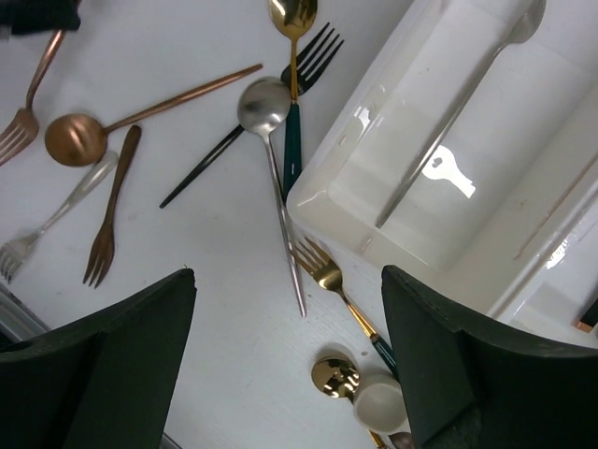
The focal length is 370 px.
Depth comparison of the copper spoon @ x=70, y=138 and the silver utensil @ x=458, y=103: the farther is the copper spoon.
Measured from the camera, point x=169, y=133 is 13.3 inches away.
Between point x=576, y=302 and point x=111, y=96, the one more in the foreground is point x=576, y=302.
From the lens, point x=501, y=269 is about 9.0 inches away.
